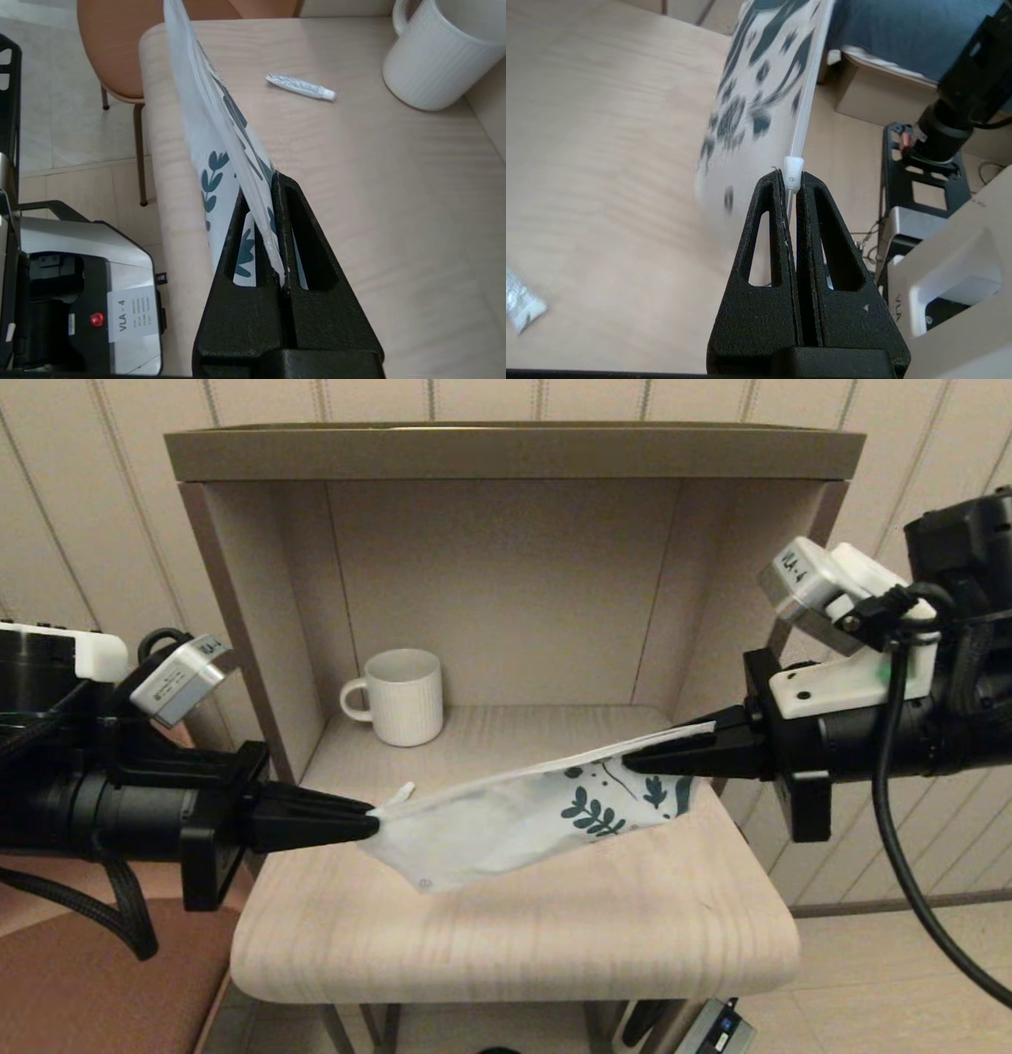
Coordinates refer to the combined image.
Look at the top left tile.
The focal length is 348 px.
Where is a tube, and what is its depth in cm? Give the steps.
Pixel: (300, 86)
Opposite edges: (267, 75), (335, 98)
Apparent span = √((335 − 267)² + (98 − 75)²) = 72 px
Actual span ≈ 7.6 cm
Depth = focal length × actual span ÷ apparent span = 348 × 7.6 ÷ 72 = 36.7 cm
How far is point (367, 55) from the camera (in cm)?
41.1
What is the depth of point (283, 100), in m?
0.361
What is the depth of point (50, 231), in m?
0.783
